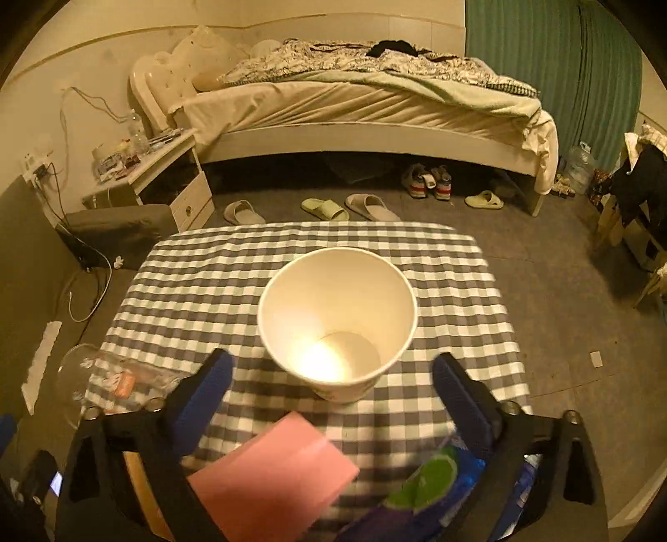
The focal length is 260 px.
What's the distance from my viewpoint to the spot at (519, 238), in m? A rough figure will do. About 1.00 metres
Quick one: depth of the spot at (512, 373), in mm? About 153 millimetres
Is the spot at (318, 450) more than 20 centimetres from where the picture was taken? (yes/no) No
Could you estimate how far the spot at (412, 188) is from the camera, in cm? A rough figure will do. About 119 centimetres
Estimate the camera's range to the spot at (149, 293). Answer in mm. About 220 millimetres
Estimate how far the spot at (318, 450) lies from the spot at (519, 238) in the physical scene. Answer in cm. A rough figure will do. About 132 centimetres
